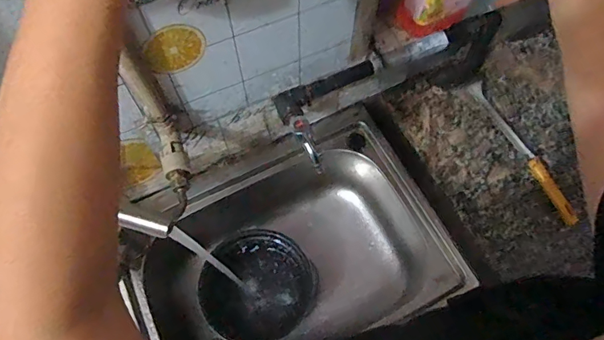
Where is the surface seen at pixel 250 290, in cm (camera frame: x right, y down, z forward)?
(-10.0, 23.2, 82.8)

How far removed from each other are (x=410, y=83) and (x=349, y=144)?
0.574 ft

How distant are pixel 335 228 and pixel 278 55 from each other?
40.4 cm

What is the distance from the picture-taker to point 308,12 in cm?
55.8

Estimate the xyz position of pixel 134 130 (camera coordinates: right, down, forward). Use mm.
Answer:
(-235, -56, 608)

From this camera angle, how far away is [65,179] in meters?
0.213

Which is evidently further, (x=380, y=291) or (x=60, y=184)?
(x=380, y=291)

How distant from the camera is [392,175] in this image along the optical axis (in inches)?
30.37

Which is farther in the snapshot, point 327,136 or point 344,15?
point 327,136

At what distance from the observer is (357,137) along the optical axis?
0.801m

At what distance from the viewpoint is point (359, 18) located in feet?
2.027

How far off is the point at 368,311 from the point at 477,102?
44.6 cm

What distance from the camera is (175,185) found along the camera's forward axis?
1.878 feet

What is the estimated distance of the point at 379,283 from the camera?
2.691ft

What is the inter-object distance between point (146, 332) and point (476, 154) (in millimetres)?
643

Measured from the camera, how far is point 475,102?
80.6 cm

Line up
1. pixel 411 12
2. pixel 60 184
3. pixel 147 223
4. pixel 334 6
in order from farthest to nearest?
pixel 411 12
pixel 334 6
pixel 147 223
pixel 60 184

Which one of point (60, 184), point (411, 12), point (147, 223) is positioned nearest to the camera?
point (60, 184)

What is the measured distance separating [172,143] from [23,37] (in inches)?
14.83

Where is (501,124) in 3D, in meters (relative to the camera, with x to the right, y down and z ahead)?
(0.362, -0.083, 0.764)

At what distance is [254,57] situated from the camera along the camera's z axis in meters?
0.589

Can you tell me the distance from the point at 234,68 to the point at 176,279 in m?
0.425
